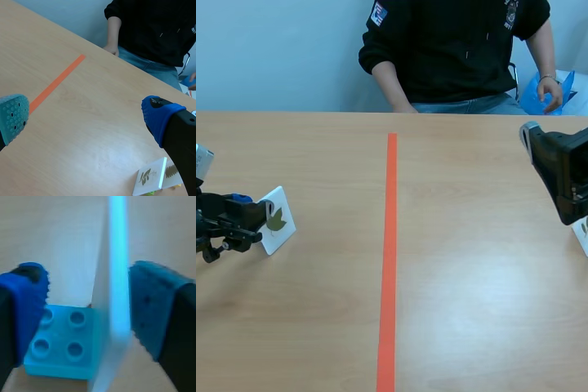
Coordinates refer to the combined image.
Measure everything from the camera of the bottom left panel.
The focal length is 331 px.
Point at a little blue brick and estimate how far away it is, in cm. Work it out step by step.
Pixel: (62, 343)
Endpoints: (59, 378), (66, 305)
Size in pixels = sqrt((66 - 59)**2 + (378 - 305)**2) = 73 px
Real size ~ 3.8 cm
Depth = focal length * real size / size in pixels = 331 * 3.8 / 73 = 17.2 cm
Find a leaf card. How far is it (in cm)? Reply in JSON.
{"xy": [117, 271], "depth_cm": 11.3}
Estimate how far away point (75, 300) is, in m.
0.190
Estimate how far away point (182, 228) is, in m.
0.229
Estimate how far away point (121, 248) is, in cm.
11.8
